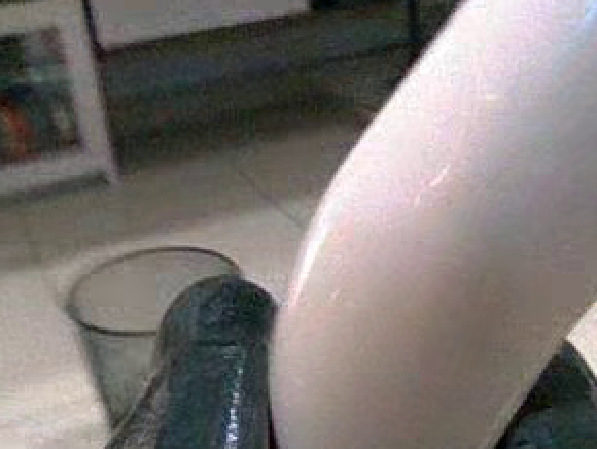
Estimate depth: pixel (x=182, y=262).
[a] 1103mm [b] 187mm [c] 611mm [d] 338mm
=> [a] 1103mm
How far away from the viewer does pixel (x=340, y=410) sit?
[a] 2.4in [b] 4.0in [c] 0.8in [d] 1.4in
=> [a] 2.4in
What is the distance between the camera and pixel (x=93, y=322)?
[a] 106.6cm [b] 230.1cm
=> [a] 106.6cm
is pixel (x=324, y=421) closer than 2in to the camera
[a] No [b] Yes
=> [a] No
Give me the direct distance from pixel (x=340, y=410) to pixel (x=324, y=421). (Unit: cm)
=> 0.2cm.
